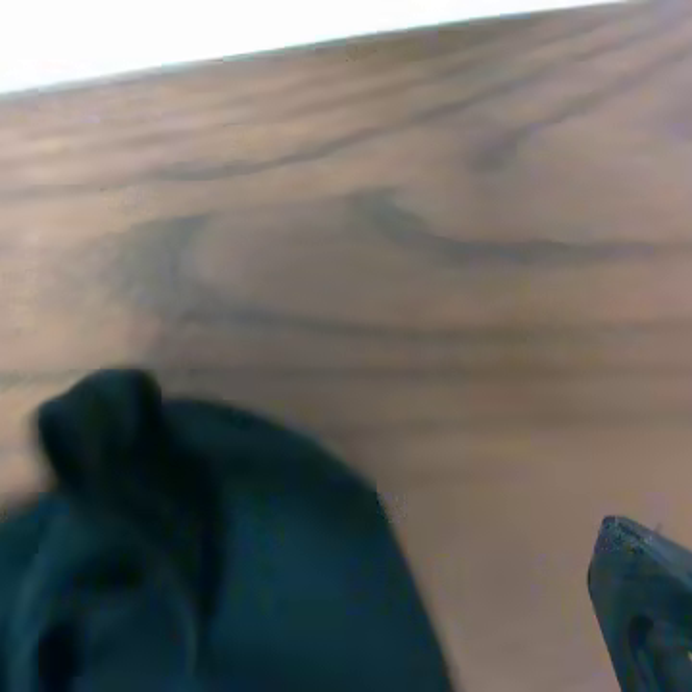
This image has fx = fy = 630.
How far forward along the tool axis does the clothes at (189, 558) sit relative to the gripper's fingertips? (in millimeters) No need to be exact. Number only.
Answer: 61
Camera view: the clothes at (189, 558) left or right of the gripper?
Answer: left
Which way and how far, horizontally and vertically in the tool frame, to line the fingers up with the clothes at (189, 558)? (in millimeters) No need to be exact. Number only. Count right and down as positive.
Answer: -25, 55
